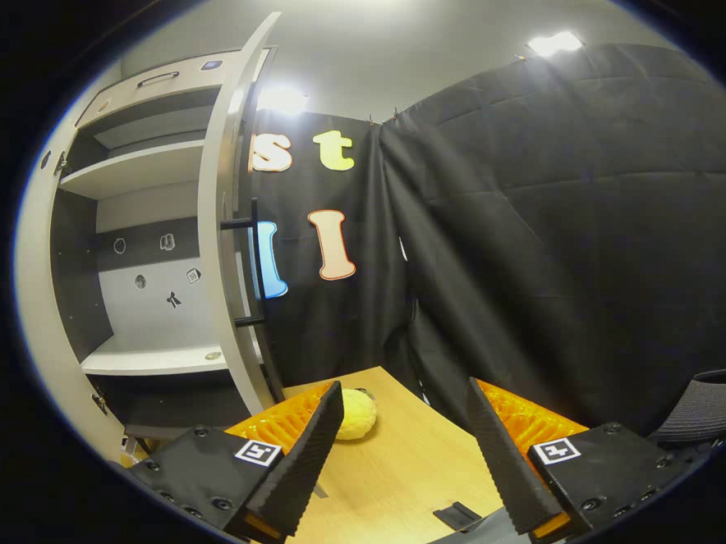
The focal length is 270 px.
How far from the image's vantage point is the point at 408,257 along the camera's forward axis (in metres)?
1.15

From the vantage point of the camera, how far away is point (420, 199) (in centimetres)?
107.2

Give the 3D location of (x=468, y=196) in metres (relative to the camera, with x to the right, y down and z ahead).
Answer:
(0.369, -0.311, 0.843)

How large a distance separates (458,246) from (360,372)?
69.6 centimetres

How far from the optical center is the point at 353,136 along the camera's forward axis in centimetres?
123.3

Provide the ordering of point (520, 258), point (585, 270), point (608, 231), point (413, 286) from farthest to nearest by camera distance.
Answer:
point (413, 286) > point (520, 258) > point (585, 270) > point (608, 231)

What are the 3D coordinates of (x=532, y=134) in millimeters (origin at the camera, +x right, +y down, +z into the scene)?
(514, -510, 591)

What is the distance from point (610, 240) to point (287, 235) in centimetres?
105.5

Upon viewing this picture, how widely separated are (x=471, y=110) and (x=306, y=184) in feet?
2.50

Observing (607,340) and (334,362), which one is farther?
(334,362)

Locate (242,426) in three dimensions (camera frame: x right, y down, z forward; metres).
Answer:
(-0.057, 0.076, 0.089)

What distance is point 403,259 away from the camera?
118.9 centimetres

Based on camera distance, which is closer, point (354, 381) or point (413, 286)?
point (354, 381)

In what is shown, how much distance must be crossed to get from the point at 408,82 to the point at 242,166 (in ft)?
5.77

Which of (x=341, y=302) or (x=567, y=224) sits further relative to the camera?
(x=341, y=302)

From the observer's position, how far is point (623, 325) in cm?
42.5

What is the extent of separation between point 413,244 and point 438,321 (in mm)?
383

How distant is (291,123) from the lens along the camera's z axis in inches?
39.82

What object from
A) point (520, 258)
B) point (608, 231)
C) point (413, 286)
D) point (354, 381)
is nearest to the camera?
point (608, 231)

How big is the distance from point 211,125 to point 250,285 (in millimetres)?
314

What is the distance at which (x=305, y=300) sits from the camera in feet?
3.18

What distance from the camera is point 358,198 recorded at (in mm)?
1183

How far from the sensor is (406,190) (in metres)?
1.14
